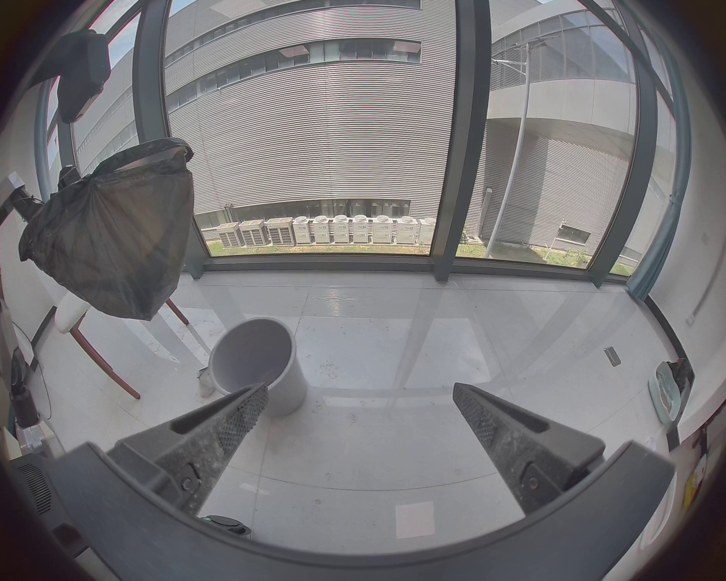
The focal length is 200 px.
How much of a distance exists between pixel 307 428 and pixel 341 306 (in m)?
0.492

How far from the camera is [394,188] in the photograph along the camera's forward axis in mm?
842

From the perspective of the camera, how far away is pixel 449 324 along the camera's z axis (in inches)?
30.16

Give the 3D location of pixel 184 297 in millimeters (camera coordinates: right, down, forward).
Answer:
(-1010, 27, 874)

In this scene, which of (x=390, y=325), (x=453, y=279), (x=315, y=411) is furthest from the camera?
(x=453, y=279)

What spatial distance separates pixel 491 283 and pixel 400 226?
0.592 m

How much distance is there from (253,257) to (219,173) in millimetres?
504

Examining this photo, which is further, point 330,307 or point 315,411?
point 330,307

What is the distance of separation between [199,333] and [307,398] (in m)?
0.603

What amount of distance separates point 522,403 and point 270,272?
1280mm

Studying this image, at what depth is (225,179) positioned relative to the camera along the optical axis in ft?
2.571

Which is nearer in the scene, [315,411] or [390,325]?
[315,411]

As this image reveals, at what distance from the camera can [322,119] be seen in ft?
2.113

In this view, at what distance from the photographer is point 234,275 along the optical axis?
101.0cm

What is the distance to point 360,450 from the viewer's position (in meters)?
0.449

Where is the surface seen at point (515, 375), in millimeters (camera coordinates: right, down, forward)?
(569, 307, 576)

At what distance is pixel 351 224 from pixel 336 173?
262 millimetres

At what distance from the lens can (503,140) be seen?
62.5 centimetres

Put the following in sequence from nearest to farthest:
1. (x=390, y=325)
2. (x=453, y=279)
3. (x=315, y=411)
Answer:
(x=315, y=411)
(x=390, y=325)
(x=453, y=279)

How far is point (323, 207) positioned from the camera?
35.70 inches

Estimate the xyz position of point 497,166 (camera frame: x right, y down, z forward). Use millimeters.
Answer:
(644, -595, 709)

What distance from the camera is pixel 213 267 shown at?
1.030 metres
